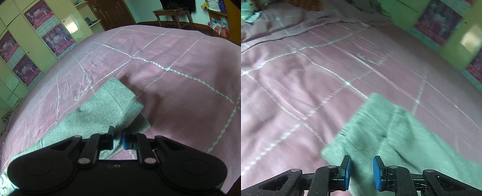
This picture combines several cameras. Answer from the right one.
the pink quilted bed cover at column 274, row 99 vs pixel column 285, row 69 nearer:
pink quilted bed cover at column 274, row 99
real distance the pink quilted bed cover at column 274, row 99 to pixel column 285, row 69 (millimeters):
85
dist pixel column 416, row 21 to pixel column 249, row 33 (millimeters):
1724
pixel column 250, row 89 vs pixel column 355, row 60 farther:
pixel column 355, row 60
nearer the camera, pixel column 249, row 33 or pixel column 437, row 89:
pixel column 249, row 33
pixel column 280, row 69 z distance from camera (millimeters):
286
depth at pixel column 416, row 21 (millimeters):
1634
